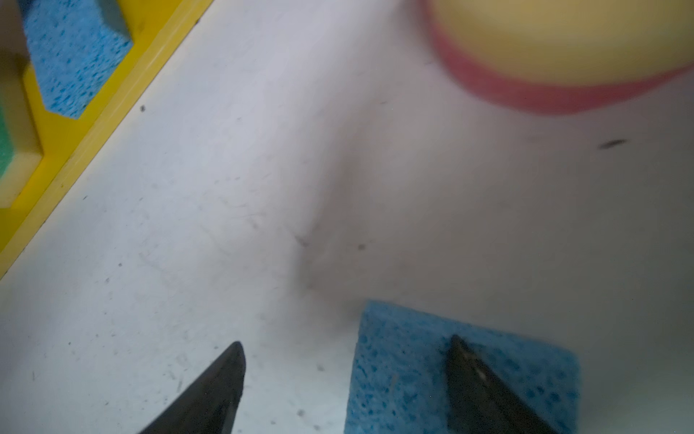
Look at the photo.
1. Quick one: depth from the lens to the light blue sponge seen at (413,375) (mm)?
Approx. 93 mm.
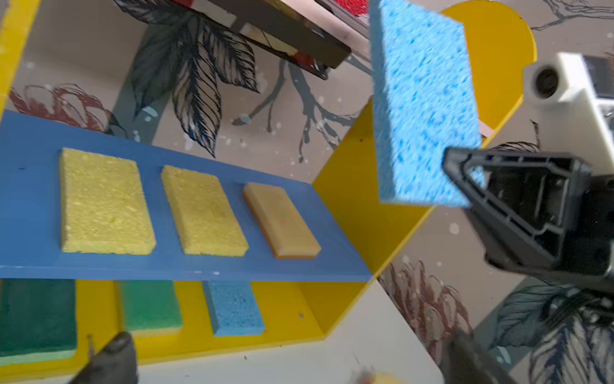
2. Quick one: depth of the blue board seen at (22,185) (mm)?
Approx. 323 mm.
